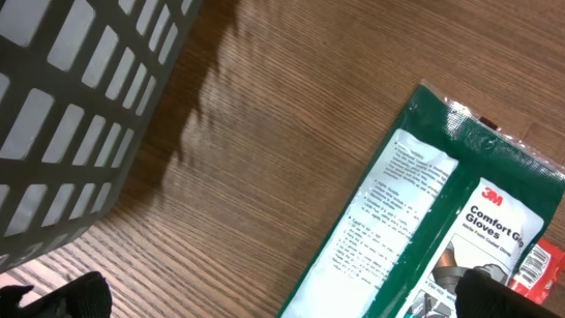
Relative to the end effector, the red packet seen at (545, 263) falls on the right.
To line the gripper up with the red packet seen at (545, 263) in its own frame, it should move 197 millimetres to the right and 101 millimetres down.
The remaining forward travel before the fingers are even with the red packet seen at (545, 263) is 125 millimetres.
